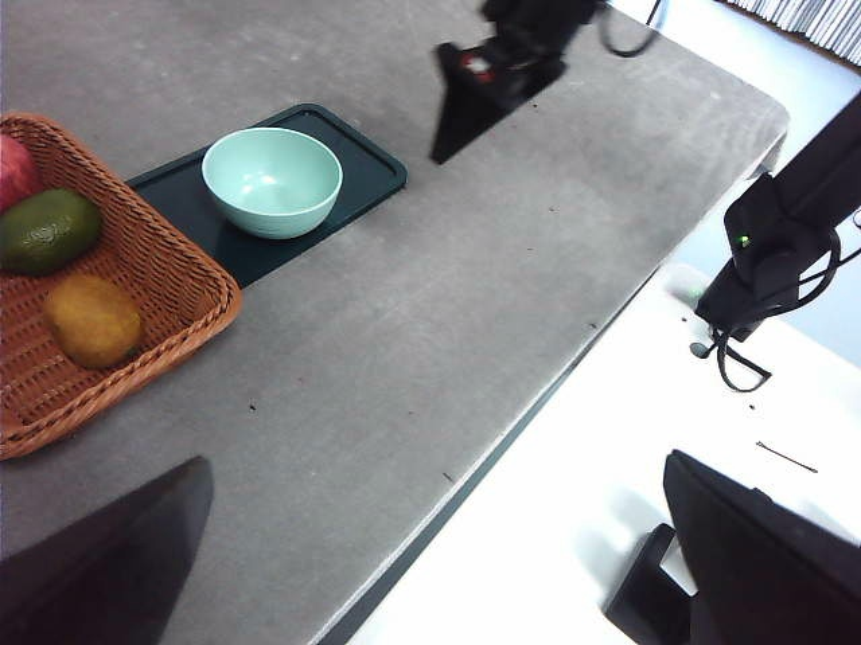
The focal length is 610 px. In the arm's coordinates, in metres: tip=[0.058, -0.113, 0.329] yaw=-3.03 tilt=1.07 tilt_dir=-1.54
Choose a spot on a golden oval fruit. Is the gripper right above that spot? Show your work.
Golden oval fruit: at (93, 319)
Spot straight below the gripper: below the image
Error right in the image ≈ -0.208 m
Error up in the image ≈ 0.221 m
Image right, in the arm's axes = (cos(yaw), sin(yaw)) = (cos(-3.03), sin(-3.03)) = (-0.994, -0.111)
Image up, in the arm's axes = (-sin(yaw), cos(yaw)) = (0.111, -0.994)
Move = error right × image right + error up × image up = -0.208 × (-0.994, -0.111) + 0.221 × (0.111, -0.994) = (0.231, -0.197) m
New position = tip + move = (0.058, -0.113) + (0.231, -0.197) = (0.289, -0.310) m
Distance to move = √(0.231² + (-0.197)²) = 0.304 m
Lined up (within 0.02 m)? 0.304 ≥ 0.02, so no
